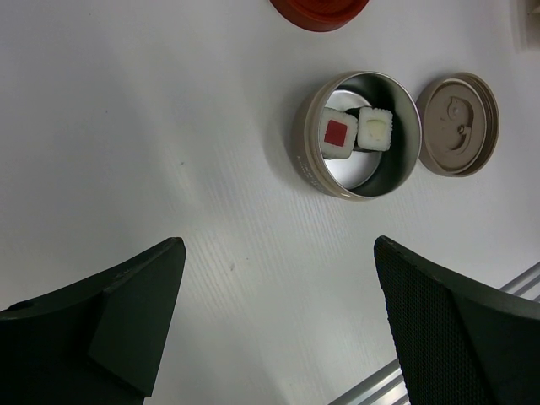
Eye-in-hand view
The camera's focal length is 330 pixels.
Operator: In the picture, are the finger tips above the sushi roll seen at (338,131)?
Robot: No.
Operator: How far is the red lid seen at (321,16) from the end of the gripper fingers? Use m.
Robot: About 0.245 m straight-line.
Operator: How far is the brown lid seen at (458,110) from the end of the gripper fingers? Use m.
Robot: About 0.338 m straight-line.
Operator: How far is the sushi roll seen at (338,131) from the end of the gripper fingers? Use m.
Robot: About 0.180 m straight-line.
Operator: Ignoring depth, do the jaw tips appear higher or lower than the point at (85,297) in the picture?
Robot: In the picture, the jaw tips appear higher than the point at (85,297).
